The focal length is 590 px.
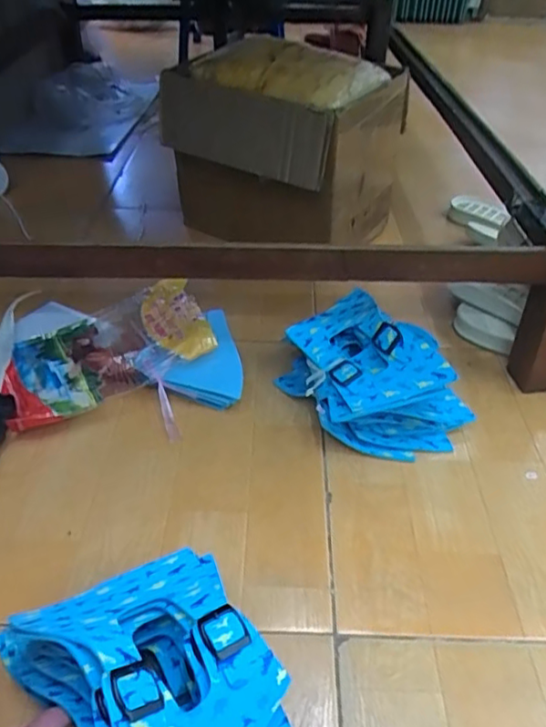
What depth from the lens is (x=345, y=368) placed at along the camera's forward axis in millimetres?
641

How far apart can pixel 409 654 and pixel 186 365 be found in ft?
1.26

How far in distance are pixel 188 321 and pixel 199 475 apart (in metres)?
0.22

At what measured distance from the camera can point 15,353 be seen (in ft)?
2.45

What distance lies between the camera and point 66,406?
656 millimetres

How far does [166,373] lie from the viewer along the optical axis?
692 mm

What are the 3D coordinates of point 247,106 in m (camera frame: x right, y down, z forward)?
(-0.037, -0.369, 0.837)

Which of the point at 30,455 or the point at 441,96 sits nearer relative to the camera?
the point at 30,455

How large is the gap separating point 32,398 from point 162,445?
0.17 meters

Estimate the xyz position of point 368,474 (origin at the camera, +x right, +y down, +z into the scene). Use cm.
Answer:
(10.3, 11.9, 63.3)

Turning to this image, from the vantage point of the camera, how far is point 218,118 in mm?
861

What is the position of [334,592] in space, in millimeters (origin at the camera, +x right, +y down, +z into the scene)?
(55, 205, 526)

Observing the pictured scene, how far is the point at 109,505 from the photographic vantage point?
0.59 m

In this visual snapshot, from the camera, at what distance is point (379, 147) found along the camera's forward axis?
90.5 cm

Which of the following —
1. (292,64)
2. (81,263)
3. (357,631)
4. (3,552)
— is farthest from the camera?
(292,64)

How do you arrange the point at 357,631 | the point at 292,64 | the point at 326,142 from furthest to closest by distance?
1. the point at 292,64
2. the point at 326,142
3. the point at 357,631

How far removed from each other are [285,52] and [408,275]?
496mm

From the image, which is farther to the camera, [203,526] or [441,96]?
[441,96]

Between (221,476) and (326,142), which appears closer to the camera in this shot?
(221,476)

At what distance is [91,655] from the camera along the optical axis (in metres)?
0.37

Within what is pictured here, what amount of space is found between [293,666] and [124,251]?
41.5cm

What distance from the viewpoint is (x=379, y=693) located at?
1.517 ft

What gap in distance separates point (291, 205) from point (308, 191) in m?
0.05
